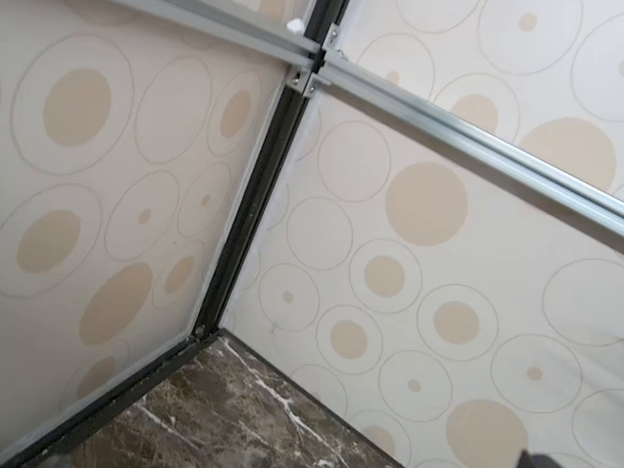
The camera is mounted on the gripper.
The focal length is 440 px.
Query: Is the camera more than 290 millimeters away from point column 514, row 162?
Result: yep
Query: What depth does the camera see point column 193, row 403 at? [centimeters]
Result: about 55.6 centimeters
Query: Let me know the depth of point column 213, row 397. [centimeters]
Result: about 57.8 centimeters
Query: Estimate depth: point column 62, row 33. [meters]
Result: about 0.280 meters
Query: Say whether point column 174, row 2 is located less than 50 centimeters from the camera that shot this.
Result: yep
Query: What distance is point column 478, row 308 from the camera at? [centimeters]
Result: about 58.4 centimeters
